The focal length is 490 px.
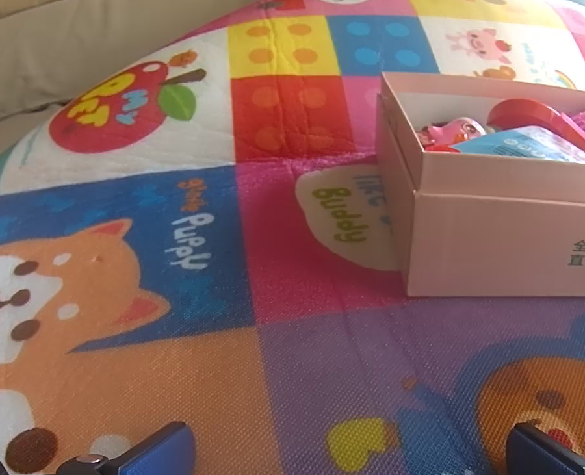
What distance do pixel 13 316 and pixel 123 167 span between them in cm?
17.0

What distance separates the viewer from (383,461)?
0.139 meters

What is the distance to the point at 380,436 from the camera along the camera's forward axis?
148 mm

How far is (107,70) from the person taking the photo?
1.063 meters

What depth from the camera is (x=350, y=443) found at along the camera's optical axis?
14.7cm

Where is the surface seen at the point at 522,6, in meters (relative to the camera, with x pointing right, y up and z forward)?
(0.272, 0.301, 0.510)

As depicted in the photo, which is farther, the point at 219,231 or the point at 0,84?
the point at 0,84

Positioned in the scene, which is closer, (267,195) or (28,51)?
(267,195)

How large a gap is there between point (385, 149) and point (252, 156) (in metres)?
0.115

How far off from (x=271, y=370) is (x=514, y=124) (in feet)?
0.817

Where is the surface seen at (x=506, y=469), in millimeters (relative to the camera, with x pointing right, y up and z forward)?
(68, -73, 131)

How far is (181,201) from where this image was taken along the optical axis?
326 millimetres

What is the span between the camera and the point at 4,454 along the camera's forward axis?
146mm

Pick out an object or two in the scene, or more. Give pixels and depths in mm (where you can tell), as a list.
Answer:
- blue packet (530, 147)
- pink cardboard box (575, 248): 192 mm
- colourful cartoon play mat (153, 248): 270 mm
- small pink pig toy (452, 131): 304 mm
- beige sofa (23, 53): 1028 mm

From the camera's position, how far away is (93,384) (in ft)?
0.585

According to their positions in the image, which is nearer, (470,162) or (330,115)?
(470,162)

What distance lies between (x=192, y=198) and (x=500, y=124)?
0.729 ft

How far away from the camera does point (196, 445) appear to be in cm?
15.0
